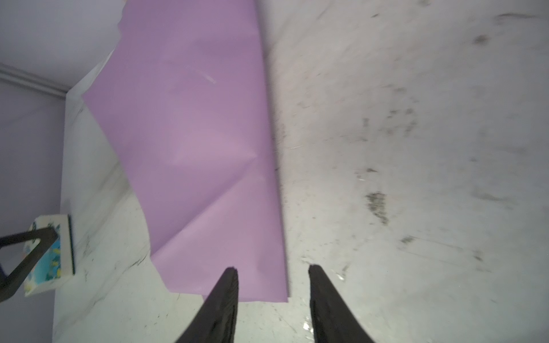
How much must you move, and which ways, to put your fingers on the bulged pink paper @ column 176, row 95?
Left 107 millimetres, up 56 millimetres and forward 174 millimetres
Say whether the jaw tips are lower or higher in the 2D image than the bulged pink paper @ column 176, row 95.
Lower
